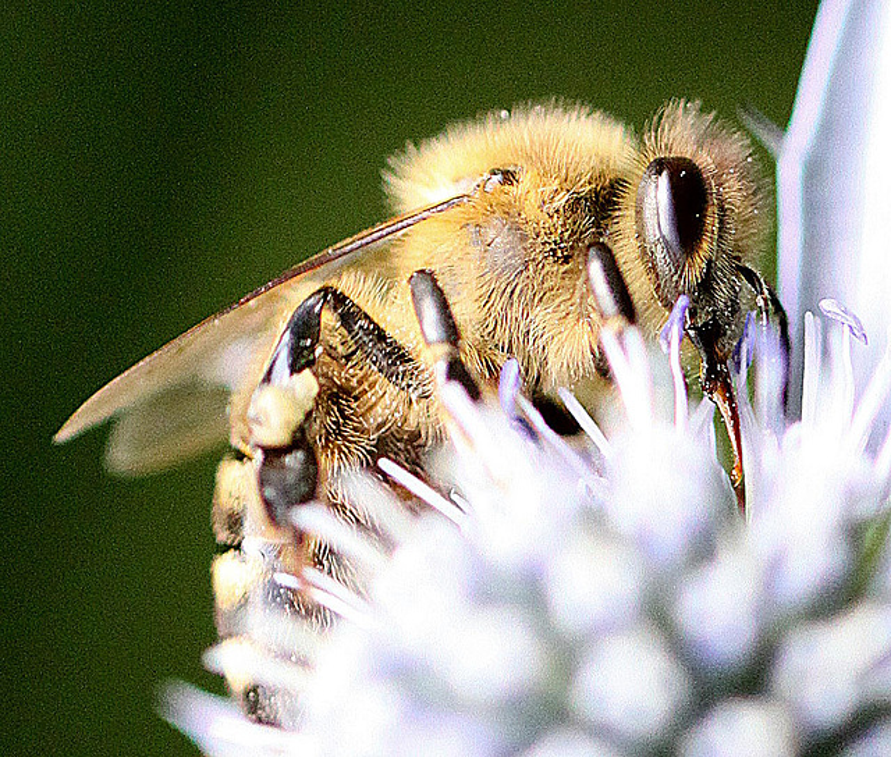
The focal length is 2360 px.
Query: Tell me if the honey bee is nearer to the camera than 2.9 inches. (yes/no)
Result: Yes.
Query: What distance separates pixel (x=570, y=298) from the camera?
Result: 1.4 inches.
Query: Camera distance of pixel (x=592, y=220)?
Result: 1.4 inches.
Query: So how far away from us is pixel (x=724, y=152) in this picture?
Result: 1.5 inches.
